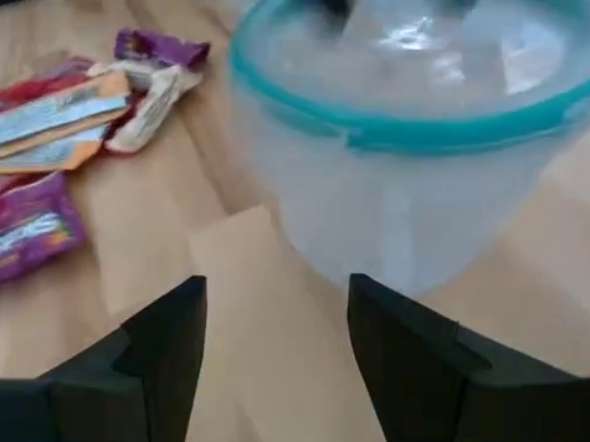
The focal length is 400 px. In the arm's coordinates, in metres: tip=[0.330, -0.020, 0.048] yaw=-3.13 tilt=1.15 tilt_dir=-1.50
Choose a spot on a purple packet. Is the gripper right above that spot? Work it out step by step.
Purple packet: pixel (150, 47)
Going straight down, the gripper lands at: (290, 379)
Gap right in the image ≈ -0.080 m
Gap up in the image ≈ 0.237 m
Image right, in the arm's axes = (cos(yaw), sin(yaw)) = (cos(-3.13), sin(-3.13)) = (-1.000, -0.012)
Image up, in the arm's axes = (-sin(yaw), cos(yaw)) = (0.012, -1.000)
Move = gap right × image right + gap up × image up = -0.080 × (-1.000, -0.012) + 0.237 × (0.012, -1.000) = (0.083, -0.236) m
New position = tip + move = (0.330, -0.020) + (0.083, -0.236) = (0.413, -0.256) m
Distance to move = √(0.083² + (-0.236)²) = 0.250 m
Lined up (within 0.02 m)? 0.250 ≥ 0.02, so no
